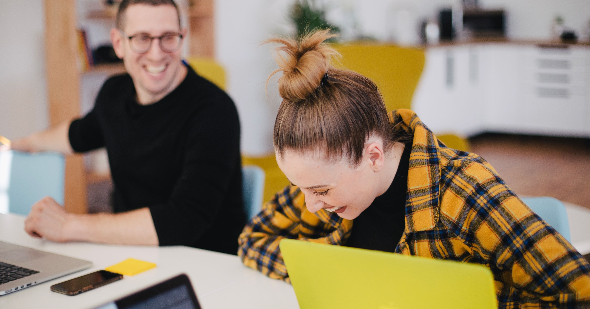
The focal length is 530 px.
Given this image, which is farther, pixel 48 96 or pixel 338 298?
pixel 48 96

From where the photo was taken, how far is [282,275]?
1124mm

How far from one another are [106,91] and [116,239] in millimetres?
728

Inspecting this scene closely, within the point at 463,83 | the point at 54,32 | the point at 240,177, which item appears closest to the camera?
the point at 240,177

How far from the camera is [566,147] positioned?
564 cm

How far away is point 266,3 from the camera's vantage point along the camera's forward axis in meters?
4.25

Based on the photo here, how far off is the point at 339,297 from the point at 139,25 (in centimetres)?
116

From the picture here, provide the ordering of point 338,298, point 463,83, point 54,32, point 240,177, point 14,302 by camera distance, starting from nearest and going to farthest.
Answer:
1. point 338,298
2. point 14,302
3. point 240,177
4. point 54,32
5. point 463,83

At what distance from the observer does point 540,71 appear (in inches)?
221

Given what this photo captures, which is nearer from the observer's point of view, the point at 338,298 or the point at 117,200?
the point at 338,298

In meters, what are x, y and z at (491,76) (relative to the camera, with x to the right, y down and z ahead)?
(2.19, -0.86, 5.89)

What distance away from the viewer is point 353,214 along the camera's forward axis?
40.9 inches

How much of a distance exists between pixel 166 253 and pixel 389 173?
23.2 inches

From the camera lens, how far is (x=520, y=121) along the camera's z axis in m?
5.83

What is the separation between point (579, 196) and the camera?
398 centimetres

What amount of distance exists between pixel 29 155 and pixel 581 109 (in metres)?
5.27

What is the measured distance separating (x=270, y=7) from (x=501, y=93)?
3006mm

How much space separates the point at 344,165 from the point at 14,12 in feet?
8.94

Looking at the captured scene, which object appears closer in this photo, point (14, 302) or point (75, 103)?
point (14, 302)

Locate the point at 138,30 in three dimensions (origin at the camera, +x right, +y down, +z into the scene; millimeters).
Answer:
(-478, -378, 1614)

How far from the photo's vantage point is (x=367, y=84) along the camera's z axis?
3.25 feet

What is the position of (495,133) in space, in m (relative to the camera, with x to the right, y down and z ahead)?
(2.32, -0.24, 6.14)

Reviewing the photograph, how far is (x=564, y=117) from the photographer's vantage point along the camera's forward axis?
554 centimetres
